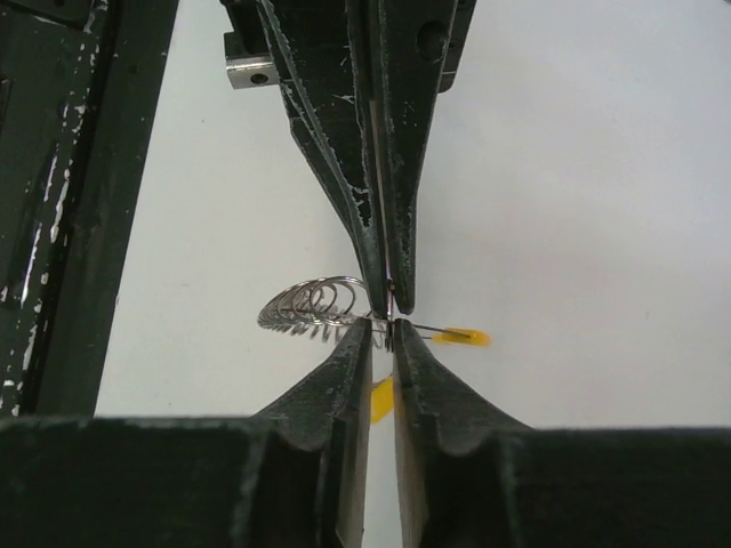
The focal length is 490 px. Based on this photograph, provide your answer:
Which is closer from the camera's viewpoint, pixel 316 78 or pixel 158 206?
pixel 316 78

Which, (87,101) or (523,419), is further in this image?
(523,419)

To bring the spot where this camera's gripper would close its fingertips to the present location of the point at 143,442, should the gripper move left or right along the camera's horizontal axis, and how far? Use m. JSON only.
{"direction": "left", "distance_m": 0.020}

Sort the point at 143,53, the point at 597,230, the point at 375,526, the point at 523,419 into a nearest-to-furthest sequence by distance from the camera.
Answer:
the point at 143,53 < the point at 375,526 < the point at 523,419 < the point at 597,230

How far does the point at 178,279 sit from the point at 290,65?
258mm

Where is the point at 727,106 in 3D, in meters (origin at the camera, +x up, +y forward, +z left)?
(0.222, 0.623, -0.479)

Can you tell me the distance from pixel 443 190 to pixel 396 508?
0.273 m

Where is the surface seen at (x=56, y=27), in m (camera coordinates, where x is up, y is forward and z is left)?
(0.158, 0.321, 0.198)

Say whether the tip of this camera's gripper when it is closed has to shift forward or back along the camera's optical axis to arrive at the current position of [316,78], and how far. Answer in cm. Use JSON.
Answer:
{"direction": "back", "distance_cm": 3.1}

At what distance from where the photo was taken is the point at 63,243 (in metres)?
0.320

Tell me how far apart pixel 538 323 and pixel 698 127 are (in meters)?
0.364

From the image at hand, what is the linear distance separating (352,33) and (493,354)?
378 millimetres

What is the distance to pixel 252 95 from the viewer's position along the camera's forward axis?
37.4 centimetres

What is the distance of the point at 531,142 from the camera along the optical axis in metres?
0.483

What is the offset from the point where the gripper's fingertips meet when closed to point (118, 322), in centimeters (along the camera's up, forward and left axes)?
(-1.5, 17.9, 16.7)

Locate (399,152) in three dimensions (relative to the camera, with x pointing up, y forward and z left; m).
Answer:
(0.032, 0.128, -0.009)

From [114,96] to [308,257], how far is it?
0.173m

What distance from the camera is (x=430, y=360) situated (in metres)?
0.111

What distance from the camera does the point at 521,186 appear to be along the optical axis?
473 mm

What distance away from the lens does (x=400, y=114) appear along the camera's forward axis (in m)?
0.124

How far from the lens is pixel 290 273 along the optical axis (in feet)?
1.233

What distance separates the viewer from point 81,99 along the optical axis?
0.325 metres

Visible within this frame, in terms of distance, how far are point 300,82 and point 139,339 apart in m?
0.267

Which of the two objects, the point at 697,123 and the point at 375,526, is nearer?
the point at 375,526

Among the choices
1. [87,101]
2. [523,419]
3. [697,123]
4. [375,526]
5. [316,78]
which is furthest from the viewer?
[697,123]

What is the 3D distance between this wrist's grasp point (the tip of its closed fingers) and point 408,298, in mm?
13

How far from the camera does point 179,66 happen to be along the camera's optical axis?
355mm
